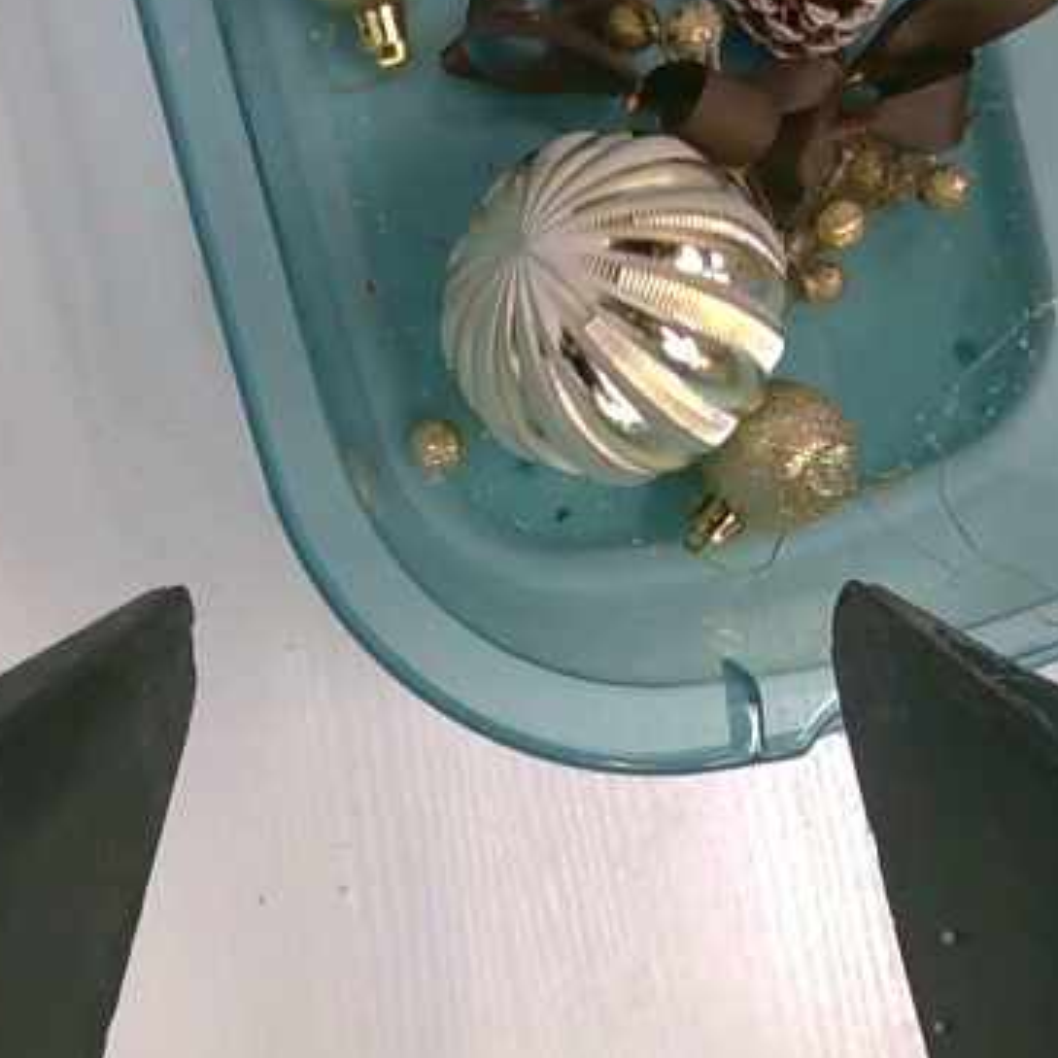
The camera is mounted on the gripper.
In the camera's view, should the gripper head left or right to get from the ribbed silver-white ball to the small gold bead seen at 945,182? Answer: Right.
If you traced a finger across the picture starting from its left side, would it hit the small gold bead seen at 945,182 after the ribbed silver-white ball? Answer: Yes.
